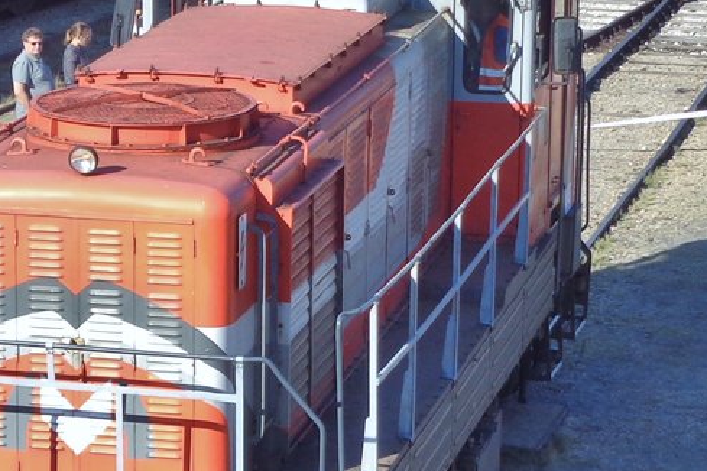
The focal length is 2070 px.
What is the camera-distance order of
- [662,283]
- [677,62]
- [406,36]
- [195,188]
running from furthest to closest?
[677,62]
[662,283]
[406,36]
[195,188]

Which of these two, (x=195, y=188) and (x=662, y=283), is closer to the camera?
(x=195, y=188)

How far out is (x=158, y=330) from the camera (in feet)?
27.7

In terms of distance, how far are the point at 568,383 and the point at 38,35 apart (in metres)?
4.38

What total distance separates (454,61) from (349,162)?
2.32 meters

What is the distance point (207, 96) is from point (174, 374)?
1.38m

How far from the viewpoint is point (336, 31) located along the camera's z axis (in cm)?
1066

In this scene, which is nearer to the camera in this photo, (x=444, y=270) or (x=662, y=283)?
(x=444, y=270)

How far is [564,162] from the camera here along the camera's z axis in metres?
13.3

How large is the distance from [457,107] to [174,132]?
3.69 m

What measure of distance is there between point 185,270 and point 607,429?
5717mm

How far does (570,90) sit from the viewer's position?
13.3m

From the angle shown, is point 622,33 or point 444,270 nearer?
point 444,270

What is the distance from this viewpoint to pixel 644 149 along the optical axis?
2049 cm

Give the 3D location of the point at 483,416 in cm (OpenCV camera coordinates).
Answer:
(74, 104, 1183)

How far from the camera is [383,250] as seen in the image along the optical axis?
1081 cm

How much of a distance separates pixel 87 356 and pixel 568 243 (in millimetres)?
5750

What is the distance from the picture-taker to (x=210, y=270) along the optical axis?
8304 millimetres

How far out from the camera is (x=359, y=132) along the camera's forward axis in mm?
10071

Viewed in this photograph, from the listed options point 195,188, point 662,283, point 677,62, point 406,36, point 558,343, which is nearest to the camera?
point 195,188

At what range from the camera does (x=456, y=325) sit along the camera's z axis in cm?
1033

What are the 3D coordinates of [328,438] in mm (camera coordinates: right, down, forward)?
(-112, 934, 9485)

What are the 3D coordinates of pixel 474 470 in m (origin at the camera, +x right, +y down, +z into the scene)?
(0.67, 1.30, 11.46)
